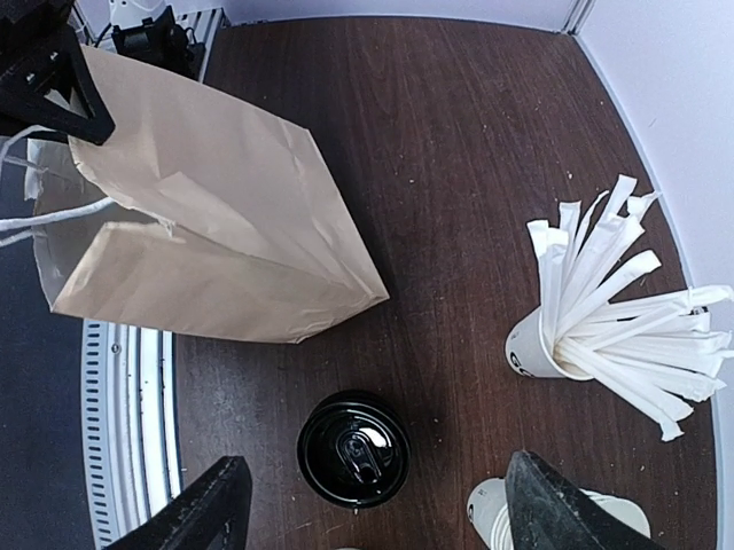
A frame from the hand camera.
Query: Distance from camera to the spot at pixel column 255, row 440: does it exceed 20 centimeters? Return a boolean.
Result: True
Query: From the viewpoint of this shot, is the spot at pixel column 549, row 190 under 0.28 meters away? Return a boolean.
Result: False
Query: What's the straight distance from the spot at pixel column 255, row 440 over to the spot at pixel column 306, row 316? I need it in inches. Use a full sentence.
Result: The distance of the spot at pixel column 255, row 440 from the spot at pixel column 306, row 316 is about 6.1 inches.
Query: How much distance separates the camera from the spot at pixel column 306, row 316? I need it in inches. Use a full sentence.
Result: The spot at pixel column 306, row 316 lies at roughly 12.5 inches from the camera.
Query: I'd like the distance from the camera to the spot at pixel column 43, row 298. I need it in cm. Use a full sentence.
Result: In camera coordinates, the spot at pixel column 43, row 298 has a depth of 38.0 centimeters.
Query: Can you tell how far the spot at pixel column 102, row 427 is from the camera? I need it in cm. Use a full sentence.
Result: The camera is separated from the spot at pixel column 102, row 427 by 34.2 centimeters.
